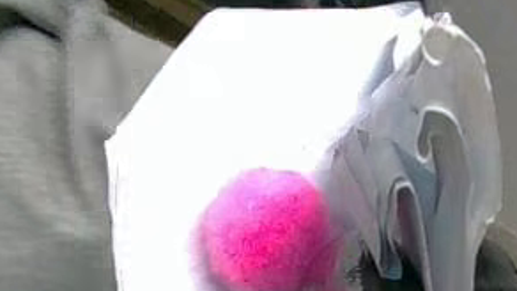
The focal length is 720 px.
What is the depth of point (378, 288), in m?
0.083
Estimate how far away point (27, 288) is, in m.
0.273
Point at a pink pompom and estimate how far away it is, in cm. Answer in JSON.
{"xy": [264, 229], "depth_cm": 11.1}
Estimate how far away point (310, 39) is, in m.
0.126
